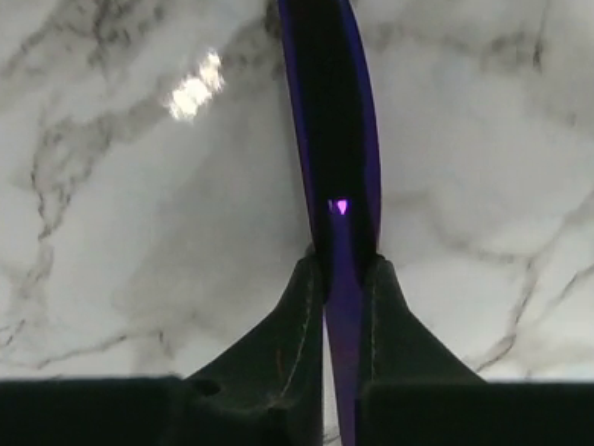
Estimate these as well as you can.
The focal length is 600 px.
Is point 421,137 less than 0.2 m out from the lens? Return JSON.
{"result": true}
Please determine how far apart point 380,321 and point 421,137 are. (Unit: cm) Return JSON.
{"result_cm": 4.7}
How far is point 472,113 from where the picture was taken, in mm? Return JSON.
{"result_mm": 125}
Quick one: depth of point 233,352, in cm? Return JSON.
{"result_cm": 9.3}
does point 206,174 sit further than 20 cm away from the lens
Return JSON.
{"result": false}
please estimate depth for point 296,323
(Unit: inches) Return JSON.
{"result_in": 4.0}
